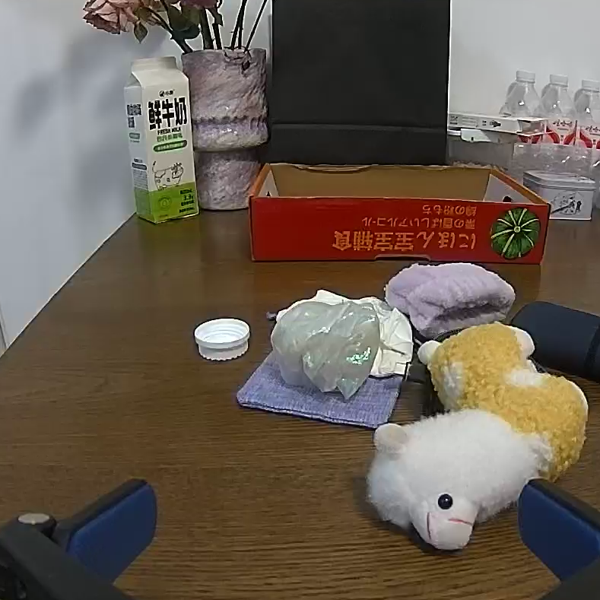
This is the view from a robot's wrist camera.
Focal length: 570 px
> The milk carton at (157,93) is the goal; which way does the purple cloth at (444,299) move relative to the camera: farther or closer?
a) closer
b) farther
b)
> Which direction on screen, down or up, brings the purple cloth at (444,299) to the black paper bag at (360,82)?
a) down
b) up
b)
> Hey, quick question: would the plastic bag at (325,347) be narrow enough for the gripper if the fingers open to 0.03 meters?
a) Yes
b) No
b)
> Considering only the vertical axis of the image, is the milk carton at (157,93) down or up from the plastic bag at (325,347)?
a) down
b) up
b)
> From the camera's view, to reach the milk carton at (157,93), which way must the black paper bag at (360,82) travel horizontally?
a) left
b) right
a)
> The plastic bag at (325,347) doesn't move. Which way, right or left, does the milk carton at (157,93) need to travel in the image to reach it?
a) right
b) left
a)
> Which way across the photo must the purple cloth at (444,299) be dragged so that it reaches the milk carton at (157,93)? Select right or left.
a) right
b) left
b)
> To get to the black paper bag at (360,82), which way along the depth axis does the purple cloth at (444,299) move, closer to the camera or farther from it?
a) farther
b) closer
a)
